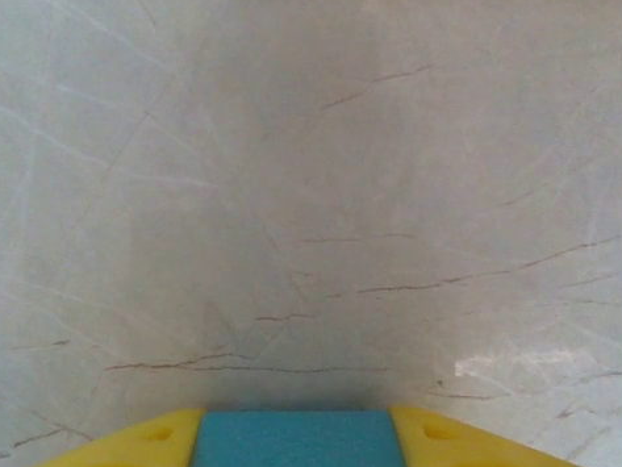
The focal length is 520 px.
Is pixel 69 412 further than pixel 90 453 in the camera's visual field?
Yes

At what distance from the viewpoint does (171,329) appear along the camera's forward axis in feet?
0.28

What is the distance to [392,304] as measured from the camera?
8.8cm

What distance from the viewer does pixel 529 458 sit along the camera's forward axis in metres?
0.07

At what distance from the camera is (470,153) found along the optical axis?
82 millimetres

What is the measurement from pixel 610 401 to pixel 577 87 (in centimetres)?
5.8

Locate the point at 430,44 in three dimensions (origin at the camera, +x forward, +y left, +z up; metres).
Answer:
(0.077, -0.018, 0.028)

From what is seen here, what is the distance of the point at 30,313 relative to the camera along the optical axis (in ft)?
0.28

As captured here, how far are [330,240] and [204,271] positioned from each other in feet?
0.07

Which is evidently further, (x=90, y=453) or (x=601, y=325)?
(x=601, y=325)

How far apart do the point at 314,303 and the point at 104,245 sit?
36 mm

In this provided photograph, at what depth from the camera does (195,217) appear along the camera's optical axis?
0.269ft

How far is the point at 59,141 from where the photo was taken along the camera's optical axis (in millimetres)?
77

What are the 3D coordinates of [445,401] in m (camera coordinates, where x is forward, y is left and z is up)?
(0.094, -0.024, -0.031)

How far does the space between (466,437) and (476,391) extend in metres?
0.02

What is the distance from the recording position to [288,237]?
0.08 m

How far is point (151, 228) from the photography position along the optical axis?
0.269ft

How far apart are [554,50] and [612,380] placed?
60mm

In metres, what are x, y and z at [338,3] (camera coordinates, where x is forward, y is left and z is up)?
(0.075, -0.004, 0.033)

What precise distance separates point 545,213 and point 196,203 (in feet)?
0.18
